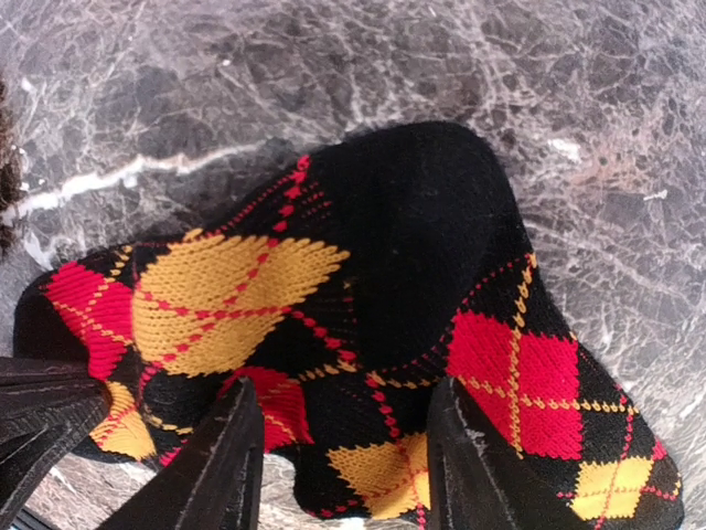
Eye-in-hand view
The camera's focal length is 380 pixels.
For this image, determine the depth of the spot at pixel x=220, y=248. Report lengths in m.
The spot at pixel x=220, y=248 sits about 0.066 m away.
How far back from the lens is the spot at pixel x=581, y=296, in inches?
Roughly 3.2 in from the viewpoint.
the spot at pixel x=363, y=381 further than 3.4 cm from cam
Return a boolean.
True
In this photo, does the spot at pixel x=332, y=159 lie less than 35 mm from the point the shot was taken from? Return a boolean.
False
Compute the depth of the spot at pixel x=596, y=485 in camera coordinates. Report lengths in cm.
Its depth is about 8.5 cm.
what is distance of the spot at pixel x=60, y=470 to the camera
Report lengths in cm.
13.4 cm or so.
